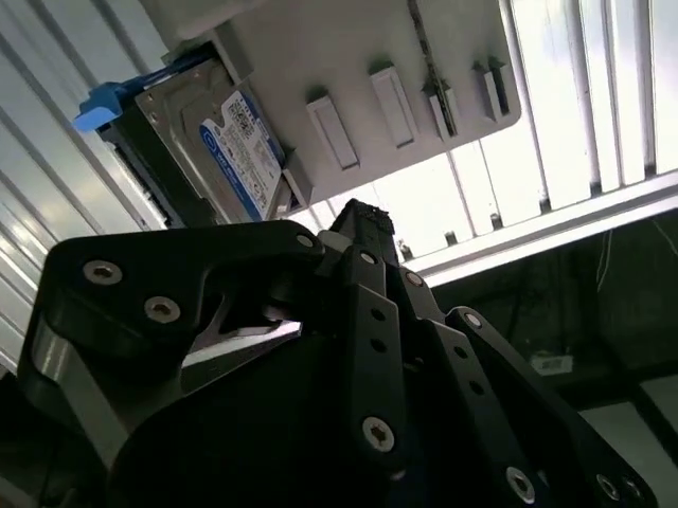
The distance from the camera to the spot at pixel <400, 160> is 31.5 centimeters.
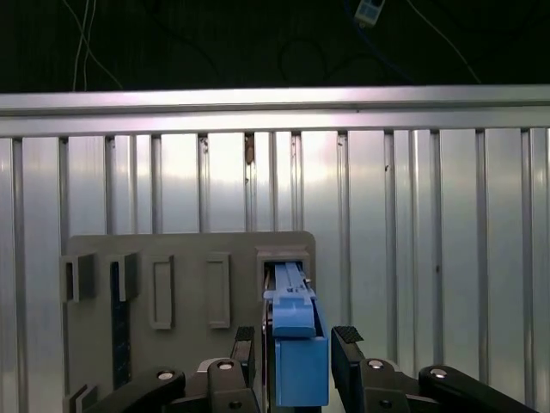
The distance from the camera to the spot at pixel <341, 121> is 29.1 centimeters.
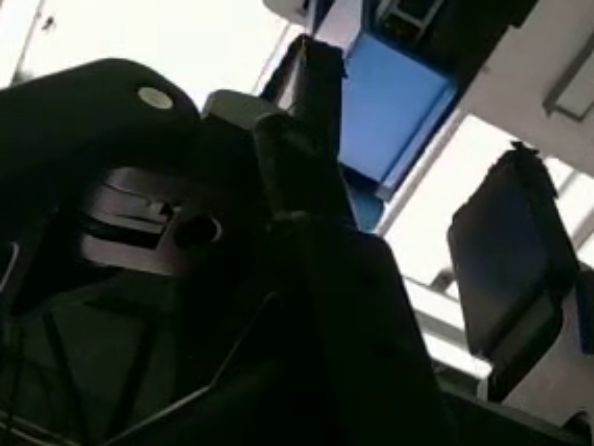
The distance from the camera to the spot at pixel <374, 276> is 8.9 centimeters.
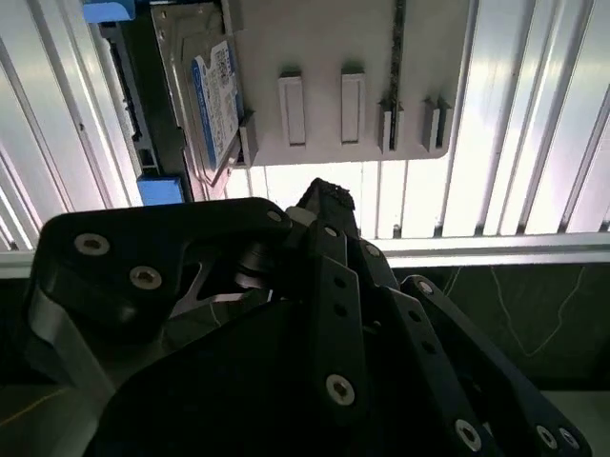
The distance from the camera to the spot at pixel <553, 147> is 31.9 centimeters.
